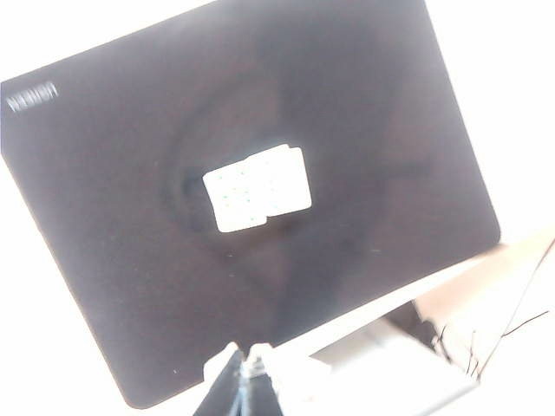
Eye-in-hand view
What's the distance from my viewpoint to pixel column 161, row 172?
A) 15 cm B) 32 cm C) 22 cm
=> B) 32 cm
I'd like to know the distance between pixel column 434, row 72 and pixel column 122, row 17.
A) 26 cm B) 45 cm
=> A) 26 cm
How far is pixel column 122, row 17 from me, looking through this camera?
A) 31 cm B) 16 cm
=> A) 31 cm
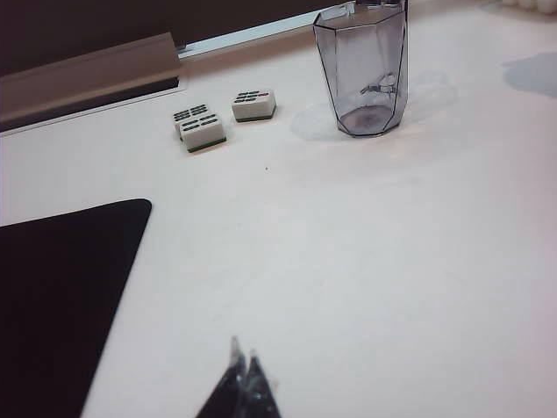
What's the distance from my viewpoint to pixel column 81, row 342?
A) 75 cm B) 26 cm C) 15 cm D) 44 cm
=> B) 26 cm
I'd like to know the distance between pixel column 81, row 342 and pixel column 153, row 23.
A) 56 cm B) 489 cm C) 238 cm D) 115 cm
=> A) 56 cm
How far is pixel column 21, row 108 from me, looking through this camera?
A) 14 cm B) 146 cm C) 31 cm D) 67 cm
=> D) 67 cm
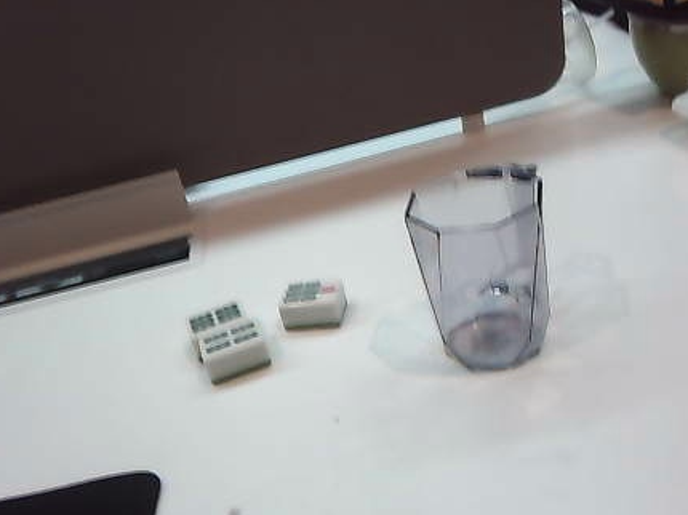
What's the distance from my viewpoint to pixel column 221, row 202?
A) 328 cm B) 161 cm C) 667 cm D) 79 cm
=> D) 79 cm
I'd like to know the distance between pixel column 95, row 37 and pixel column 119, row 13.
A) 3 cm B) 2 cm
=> A) 3 cm
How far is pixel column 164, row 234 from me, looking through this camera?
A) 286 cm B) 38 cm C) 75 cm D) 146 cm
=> C) 75 cm
